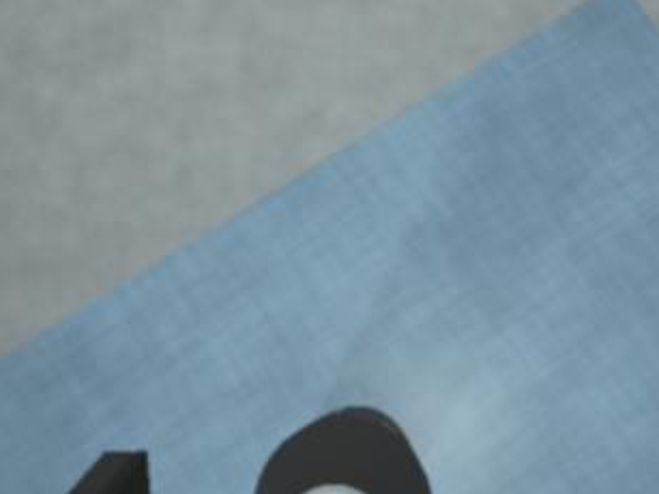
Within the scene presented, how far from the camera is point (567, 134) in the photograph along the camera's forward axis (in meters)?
0.378

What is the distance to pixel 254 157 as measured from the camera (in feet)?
3.808

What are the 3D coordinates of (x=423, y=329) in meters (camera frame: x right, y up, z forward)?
(0.053, -0.046, 0.361)

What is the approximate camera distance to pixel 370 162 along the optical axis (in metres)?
0.383

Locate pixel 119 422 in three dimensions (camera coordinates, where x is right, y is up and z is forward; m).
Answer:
(-0.116, -0.097, 0.362)

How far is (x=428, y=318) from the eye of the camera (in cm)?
36.2

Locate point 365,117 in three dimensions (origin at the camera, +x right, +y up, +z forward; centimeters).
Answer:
(6.6, 22.7, 116.2)

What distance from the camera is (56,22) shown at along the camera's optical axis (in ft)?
4.072

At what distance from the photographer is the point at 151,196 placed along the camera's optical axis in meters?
1.159

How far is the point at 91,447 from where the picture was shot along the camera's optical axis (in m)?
0.361

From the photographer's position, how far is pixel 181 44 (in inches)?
47.85

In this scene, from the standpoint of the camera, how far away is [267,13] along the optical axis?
3.989 ft

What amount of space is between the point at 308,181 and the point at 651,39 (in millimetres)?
222
